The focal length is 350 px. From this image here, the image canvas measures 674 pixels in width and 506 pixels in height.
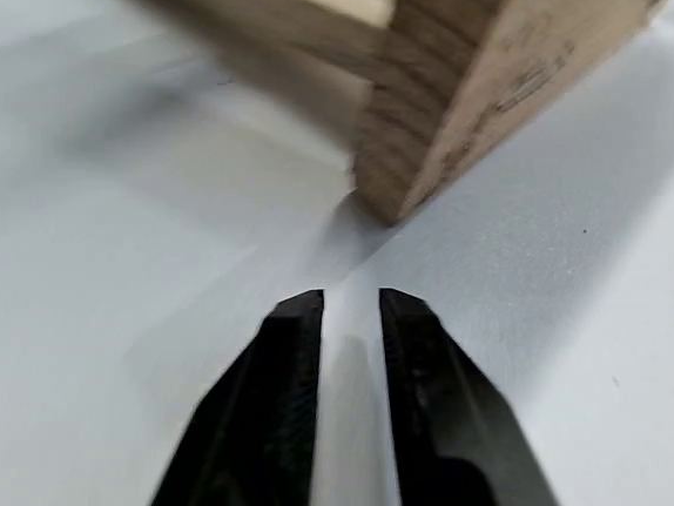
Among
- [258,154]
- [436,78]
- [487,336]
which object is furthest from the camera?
[258,154]

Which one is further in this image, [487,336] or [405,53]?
[487,336]

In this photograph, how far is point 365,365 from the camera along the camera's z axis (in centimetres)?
10.0

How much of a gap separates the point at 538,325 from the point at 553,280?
0.019 metres

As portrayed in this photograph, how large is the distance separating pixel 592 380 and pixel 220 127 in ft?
0.523

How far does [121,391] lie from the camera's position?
93mm

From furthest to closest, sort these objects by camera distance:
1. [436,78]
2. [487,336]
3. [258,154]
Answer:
[258,154], [487,336], [436,78]

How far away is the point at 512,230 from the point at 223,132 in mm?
119

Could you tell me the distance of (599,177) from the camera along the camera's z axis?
0.475 feet

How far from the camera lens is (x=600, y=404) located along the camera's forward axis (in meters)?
0.096

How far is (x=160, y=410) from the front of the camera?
0.299ft

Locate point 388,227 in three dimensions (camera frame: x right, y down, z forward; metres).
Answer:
(0.019, -0.009, 0.129)

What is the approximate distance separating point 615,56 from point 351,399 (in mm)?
224

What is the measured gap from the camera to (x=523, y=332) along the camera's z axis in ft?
0.352

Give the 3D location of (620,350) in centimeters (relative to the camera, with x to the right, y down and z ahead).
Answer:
(8.6, 3.0, 10.5)

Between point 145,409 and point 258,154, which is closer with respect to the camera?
point 145,409

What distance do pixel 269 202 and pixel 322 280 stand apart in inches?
1.49

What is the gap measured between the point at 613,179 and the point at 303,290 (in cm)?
13.3

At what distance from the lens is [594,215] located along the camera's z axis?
0.440 ft

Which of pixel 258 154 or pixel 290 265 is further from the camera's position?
pixel 258 154

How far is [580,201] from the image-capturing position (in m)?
0.138

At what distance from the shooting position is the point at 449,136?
0.099 metres

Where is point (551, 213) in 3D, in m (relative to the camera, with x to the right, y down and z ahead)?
(0.080, -0.015, 0.134)
